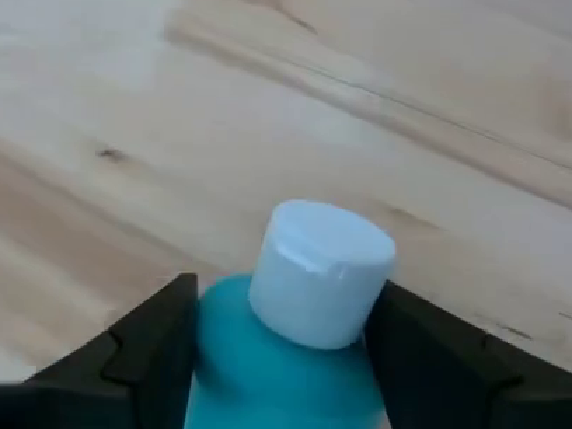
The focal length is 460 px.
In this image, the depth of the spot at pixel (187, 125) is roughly 18.4 centimeters.
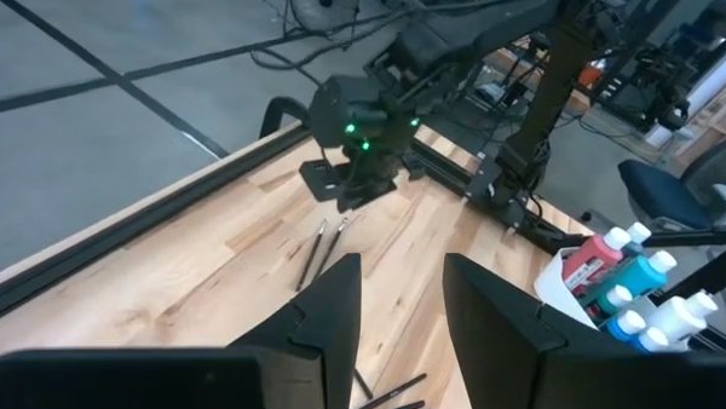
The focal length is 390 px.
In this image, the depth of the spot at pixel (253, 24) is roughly 298.4 centimeters.
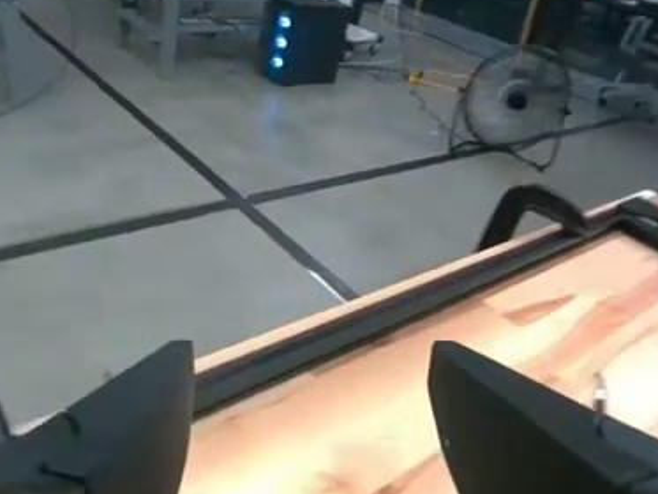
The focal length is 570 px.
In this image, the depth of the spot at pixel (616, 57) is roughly 435.7 centimeters.
